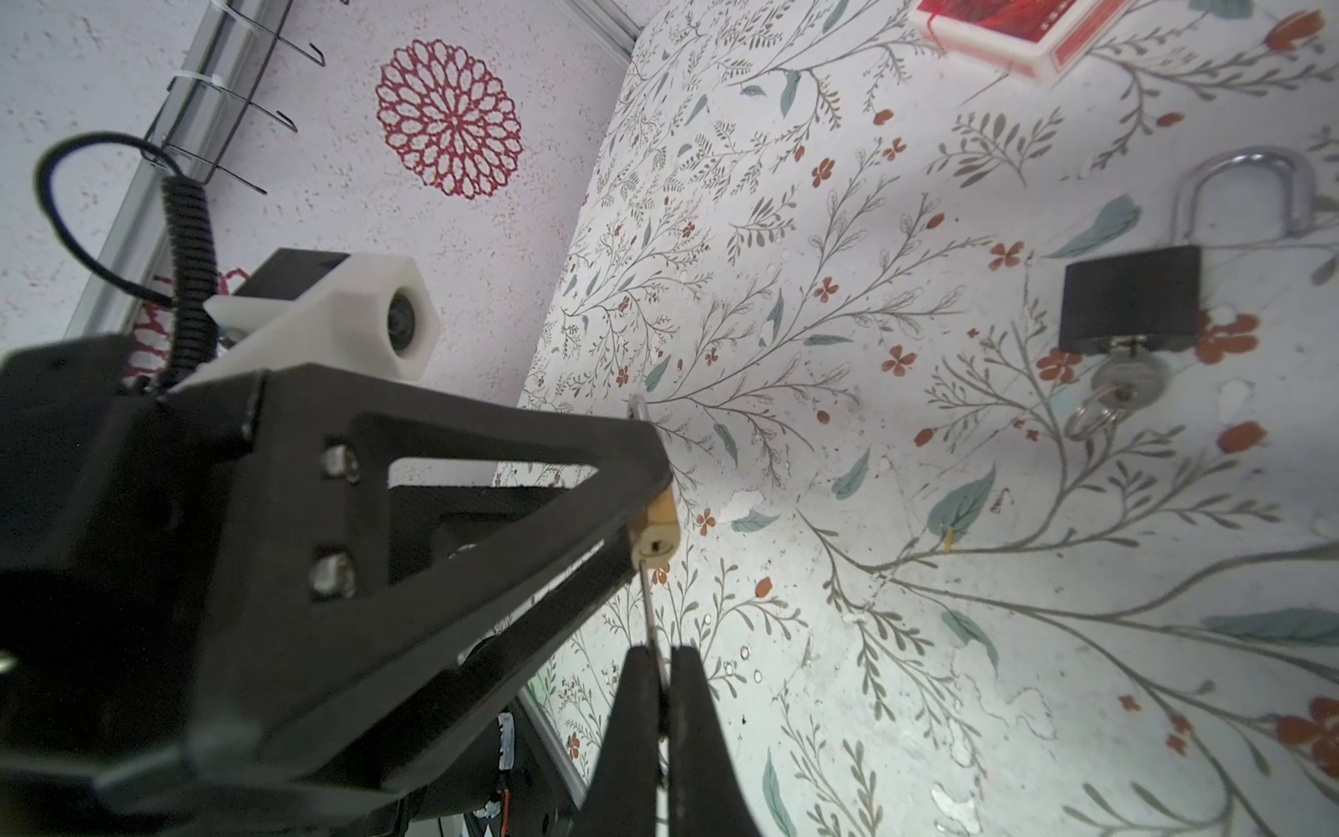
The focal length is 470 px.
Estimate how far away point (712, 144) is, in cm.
39.7
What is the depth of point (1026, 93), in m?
0.20
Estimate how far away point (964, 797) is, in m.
0.15
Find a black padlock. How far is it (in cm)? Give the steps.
Location: (1132, 294)
Endpoints: (1127, 253), (1131, 349)
Size in pixels = sqrt((1131 - 1127)**2 + (349 - 253)**2) = 96 px
True size ~ 3.0 cm
Depth = focal length * true size / size in pixels = 470 * 3.0 / 96 = 14.7 cm
